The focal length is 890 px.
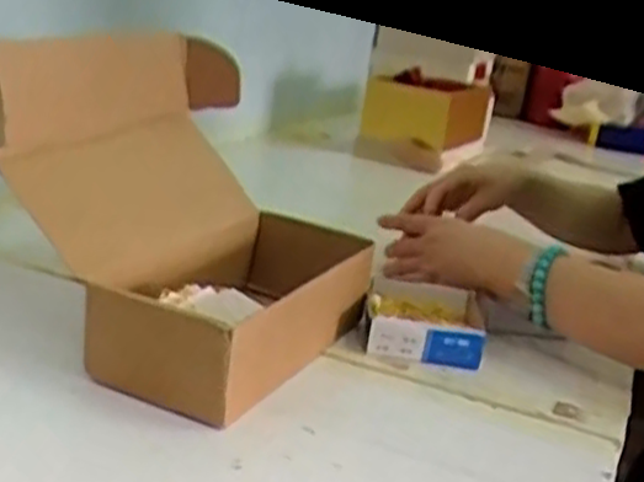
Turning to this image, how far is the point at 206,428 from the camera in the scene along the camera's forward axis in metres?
0.60

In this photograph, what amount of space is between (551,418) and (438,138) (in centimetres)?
82.9

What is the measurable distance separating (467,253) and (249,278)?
212 millimetres

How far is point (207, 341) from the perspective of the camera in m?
0.59

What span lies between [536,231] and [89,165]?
1.821 ft

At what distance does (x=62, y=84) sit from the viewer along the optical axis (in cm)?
68.3

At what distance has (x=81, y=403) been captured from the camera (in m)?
0.61

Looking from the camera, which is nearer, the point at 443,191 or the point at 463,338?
the point at 463,338

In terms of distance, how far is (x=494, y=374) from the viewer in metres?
0.74

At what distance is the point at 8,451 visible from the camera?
0.55 m

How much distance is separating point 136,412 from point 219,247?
0.735 ft

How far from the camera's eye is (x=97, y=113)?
719 mm

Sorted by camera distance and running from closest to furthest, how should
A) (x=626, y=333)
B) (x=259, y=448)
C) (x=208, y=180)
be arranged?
1. (x=259, y=448)
2. (x=626, y=333)
3. (x=208, y=180)

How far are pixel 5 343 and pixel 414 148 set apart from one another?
0.97 m

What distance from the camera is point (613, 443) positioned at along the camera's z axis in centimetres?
66.9

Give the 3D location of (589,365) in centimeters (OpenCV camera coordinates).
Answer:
(23.7, 11.1, 79.4)

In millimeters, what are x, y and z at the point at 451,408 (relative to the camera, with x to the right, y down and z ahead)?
(98, 127, 676)

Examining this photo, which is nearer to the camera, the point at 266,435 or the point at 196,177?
the point at 266,435

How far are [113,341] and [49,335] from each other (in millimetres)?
99

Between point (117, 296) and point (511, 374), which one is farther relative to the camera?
point (511, 374)

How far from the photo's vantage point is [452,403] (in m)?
0.69

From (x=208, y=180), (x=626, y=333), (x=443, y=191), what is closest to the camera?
(x=626, y=333)

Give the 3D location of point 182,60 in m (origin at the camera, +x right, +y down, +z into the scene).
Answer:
(-0.129, -0.167, 0.822)
